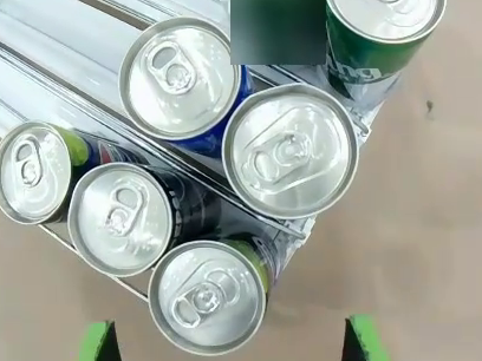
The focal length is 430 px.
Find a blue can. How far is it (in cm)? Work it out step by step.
Location: (181, 85)
Opposite edges: (157, 137), (212, 25)
Size in pixels = √((212 - 157)² + (137 - 25)²) = 125 px
Actual size ≈ 5.1 cm
Depth = focal length × actual size / size in pixels = 430 × 5.1 / 125 = 17.5 cm
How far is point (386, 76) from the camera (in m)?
0.198
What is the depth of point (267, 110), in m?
0.158
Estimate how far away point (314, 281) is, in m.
0.297
